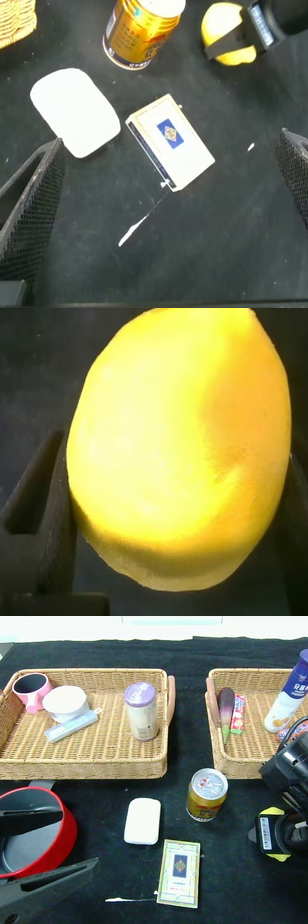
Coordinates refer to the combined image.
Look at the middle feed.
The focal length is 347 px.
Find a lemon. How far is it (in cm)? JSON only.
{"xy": [178, 439], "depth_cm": 8.2}
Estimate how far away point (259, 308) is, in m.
0.12
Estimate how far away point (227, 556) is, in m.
0.10
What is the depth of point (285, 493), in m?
0.11
